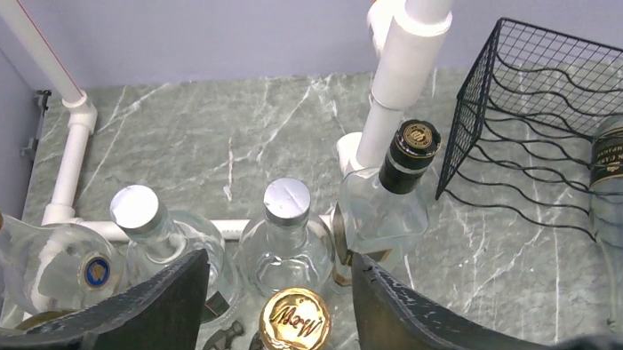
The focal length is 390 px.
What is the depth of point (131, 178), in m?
0.54
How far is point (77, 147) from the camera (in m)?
0.53
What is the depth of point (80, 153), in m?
0.53
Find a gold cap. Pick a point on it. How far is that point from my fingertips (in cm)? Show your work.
Where the fingertips would meet: pixel (280, 260), depth: about 14.9 cm
Gold cap: pixel (295, 319), depth: about 15.0 cm
Forward = object depth - fingertip depth = 15.0 - 14.9 = 0.1 cm
Right of the fingertips: about 0.6 cm
Down from the fingertips: about 2.3 cm
Distance = sqrt(forward^2 + right^2 + down^2) = sqrt(0.1^2 + 0.6^2 + 2.3^2) = 2.4 cm
